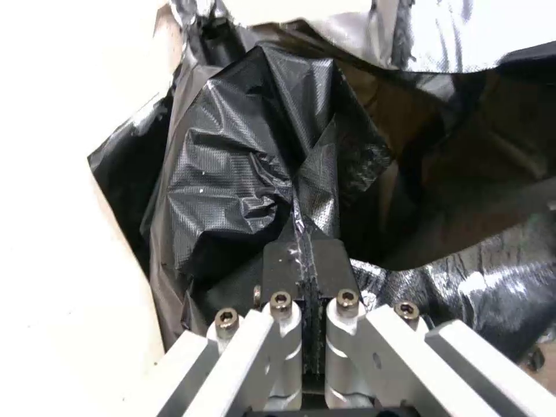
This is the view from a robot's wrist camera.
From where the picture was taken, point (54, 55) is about 23.4 cm away.
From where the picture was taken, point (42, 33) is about 22.9 cm away.
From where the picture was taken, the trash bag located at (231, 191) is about 14.1 cm away.
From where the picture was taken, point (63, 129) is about 24.5 cm away.
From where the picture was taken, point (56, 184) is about 24.8 cm away.
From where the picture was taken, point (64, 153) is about 24.8 cm away.
